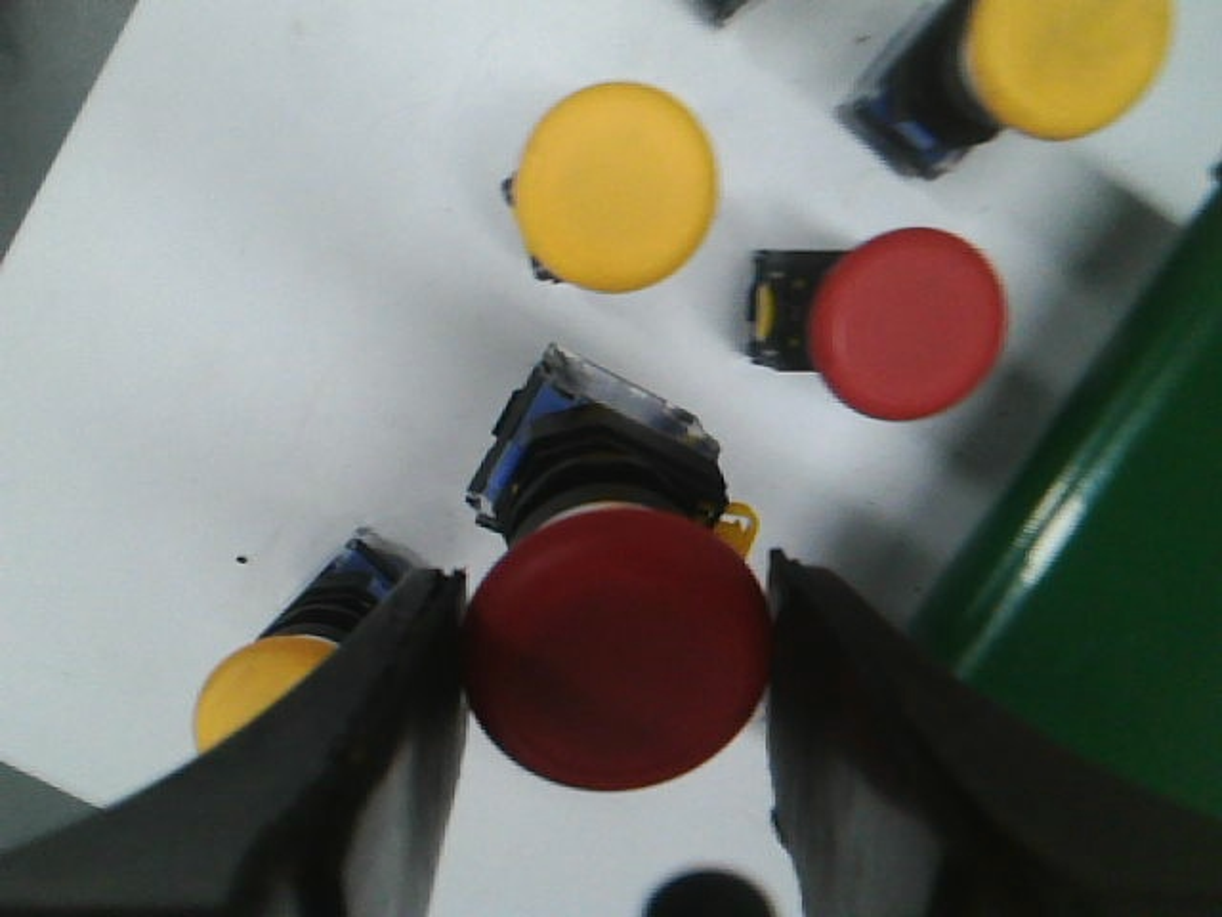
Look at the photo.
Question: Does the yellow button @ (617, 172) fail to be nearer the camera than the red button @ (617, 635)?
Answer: yes

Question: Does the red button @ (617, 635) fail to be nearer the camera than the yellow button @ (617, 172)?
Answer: no

